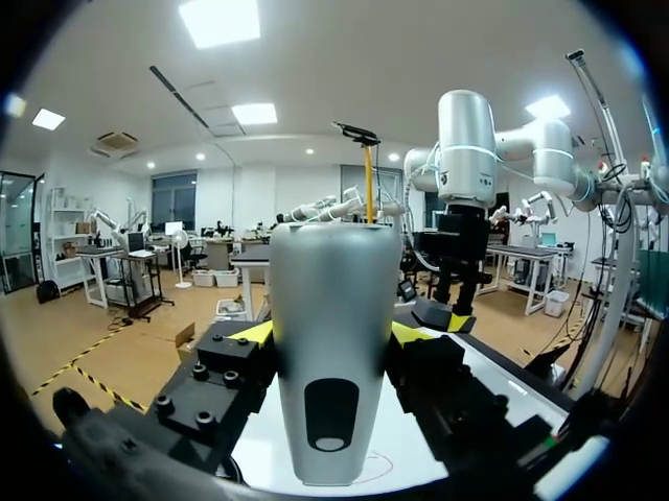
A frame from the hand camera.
**Question:** Depth check: is the spot at (350, 205) in front of the spot at (515, 219) from the camera's point of view? Answer in JSON.
**Answer:** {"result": true}

**Question:** Say the depth of the spot at (290, 61). I need it in m. Answer in JSON.
**Answer:** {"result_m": 1.55}

**Question:** Hey, which is nearer the camera, the spot at (208, 316) or the spot at (473, 263)? Answer in JSON.
**Answer:** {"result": "spot at (473, 263)"}

**Question:** Which one's nearer, the spot at (432, 93) or the spot at (476, 339)? Answer in JSON.
**Answer:** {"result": "spot at (476, 339)"}

**Question:** Using depth, how far is the spot at (473, 263) from the spot at (476, 339) (m)? Answer in JSON.
**Answer:** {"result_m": 0.30}

